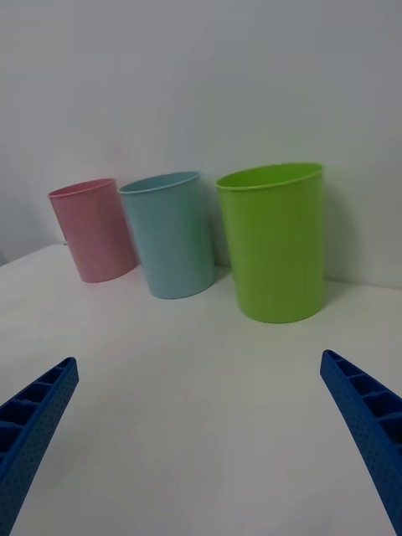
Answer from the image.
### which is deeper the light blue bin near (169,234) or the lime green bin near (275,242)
the light blue bin

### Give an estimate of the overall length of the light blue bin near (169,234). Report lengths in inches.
10.6 in

